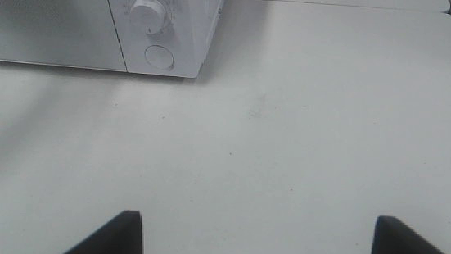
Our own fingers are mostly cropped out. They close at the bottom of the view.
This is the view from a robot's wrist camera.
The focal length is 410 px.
How far forward, along the gripper's axis, is the microwave near (188, 3) from the tips of the jaws?
about 37.5 centimetres
The microwave near (188, 3) is the target. How far do I shift sideways and vertically to align?
left: 7.3 centimetres, up: 4.6 centimetres
